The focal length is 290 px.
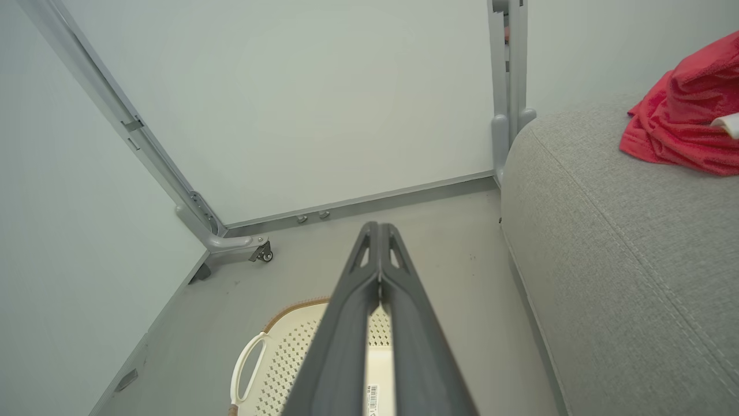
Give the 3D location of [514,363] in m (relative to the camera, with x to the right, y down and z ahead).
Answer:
(0.243, 0.261, 0.465)

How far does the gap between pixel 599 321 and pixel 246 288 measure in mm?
819

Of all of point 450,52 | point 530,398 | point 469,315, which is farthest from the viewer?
point 450,52

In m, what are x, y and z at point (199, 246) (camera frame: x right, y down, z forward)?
(-0.521, 0.121, 0.860)

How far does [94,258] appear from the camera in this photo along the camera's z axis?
0.59 meters

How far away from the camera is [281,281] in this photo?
2.617ft

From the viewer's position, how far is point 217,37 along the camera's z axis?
65.0 cm

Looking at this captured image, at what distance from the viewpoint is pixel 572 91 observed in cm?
65.5

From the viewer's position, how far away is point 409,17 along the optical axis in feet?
1.98

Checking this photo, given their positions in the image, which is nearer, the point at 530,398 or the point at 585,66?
the point at 530,398

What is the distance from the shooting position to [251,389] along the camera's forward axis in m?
0.44

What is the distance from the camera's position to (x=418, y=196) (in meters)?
0.93

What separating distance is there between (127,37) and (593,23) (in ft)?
3.49

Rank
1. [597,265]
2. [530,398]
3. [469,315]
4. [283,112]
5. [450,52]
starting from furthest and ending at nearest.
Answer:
1. [283,112]
2. [450,52]
3. [469,315]
4. [530,398]
5. [597,265]

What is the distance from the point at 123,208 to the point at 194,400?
471mm

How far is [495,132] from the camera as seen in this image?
0.72m

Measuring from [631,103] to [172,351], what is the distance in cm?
104.9

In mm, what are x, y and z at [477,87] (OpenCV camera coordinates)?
(259, -286, 674)

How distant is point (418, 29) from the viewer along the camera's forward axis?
2.016 ft

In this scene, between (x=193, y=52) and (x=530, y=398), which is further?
(x=193, y=52)

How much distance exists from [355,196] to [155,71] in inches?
24.63

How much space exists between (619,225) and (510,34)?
1.756 ft
